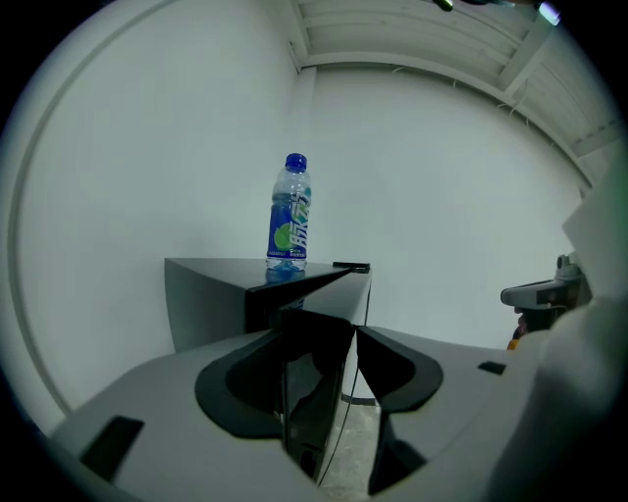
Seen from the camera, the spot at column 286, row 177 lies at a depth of 0.230 meters.
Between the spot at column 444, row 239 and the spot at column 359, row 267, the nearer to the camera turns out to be the spot at column 359, row 267.
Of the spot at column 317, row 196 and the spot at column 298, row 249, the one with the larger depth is the spot at column 317, row 196.
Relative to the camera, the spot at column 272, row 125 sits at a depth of 0.644 meters.
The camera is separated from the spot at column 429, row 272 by 0.687 meters.
